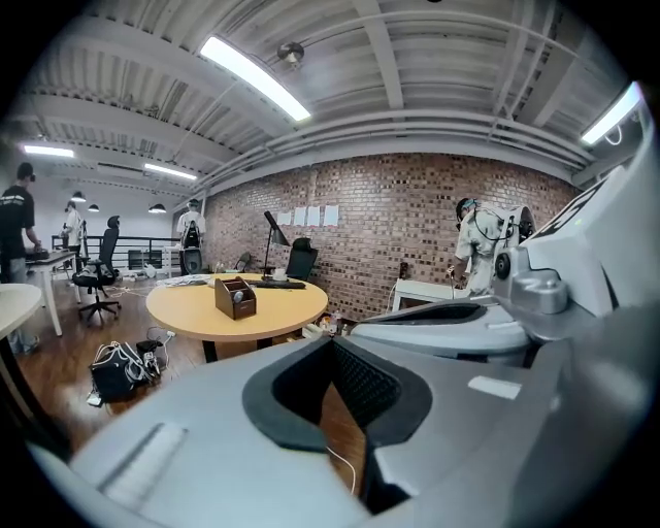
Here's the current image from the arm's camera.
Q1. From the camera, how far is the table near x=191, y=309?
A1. roughly 48.4 cm

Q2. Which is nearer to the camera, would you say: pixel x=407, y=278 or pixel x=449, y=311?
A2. pixel x=449, y=311

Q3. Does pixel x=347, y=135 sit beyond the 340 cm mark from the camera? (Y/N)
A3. N

